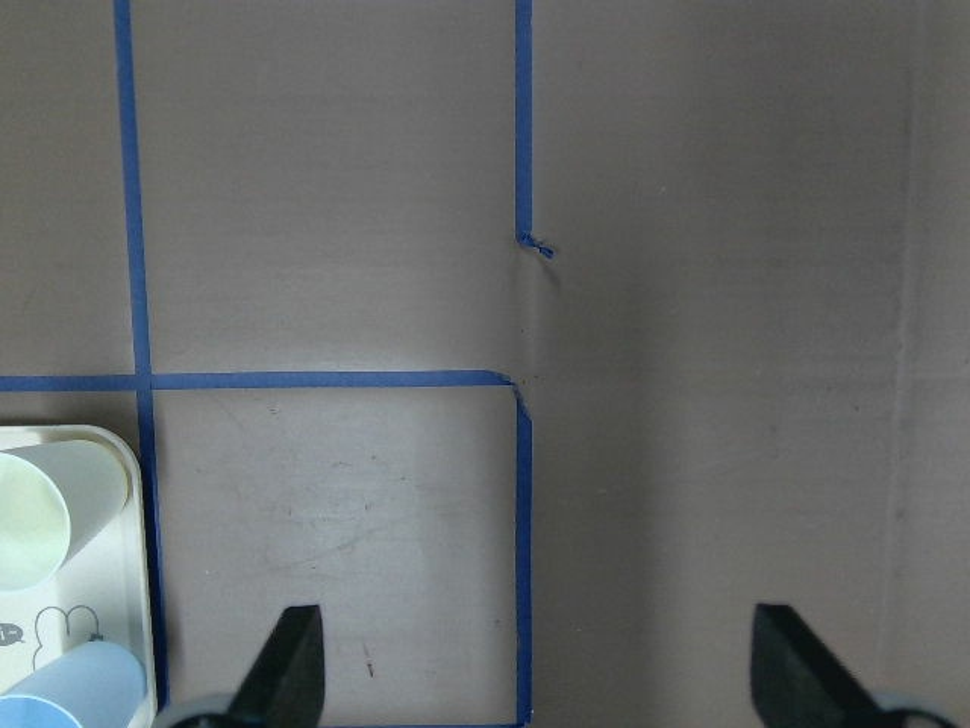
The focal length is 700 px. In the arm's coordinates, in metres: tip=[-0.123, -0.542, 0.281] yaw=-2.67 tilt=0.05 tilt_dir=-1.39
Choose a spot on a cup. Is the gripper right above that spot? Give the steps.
Cup: pixel (93, 689)
Spot straight below the gripper: (505, 428)
Gap right in the picture ≈ -0.247 m
Gap up in the picture ≈ -0.142 m
Picture right, in the arm's axes = (cos(yaw), sin(yaw)) = (cos(-2.67), sin(-2.67)) = (-0.891, -0.454)
Picture up, in the arm's axes = (-sin(yaw), cos(yaw)) = (0.454, -0.891)
Move = gap right · picture right + gap up · picture up = -0.247 · (-0.891, -0.454) + (-0.142) · (0.454, -0.891) = (0.156, 0.239) m
Goal = tip + move = (-0.123, -0.542) + (0.156, 0.239) = (0.033, -0.303) m
Length of the move = √(0.156² + 0.239²) = 0.285 m
Lined up (within 0.02 m)? 0.285 ≥ 0.02, so no
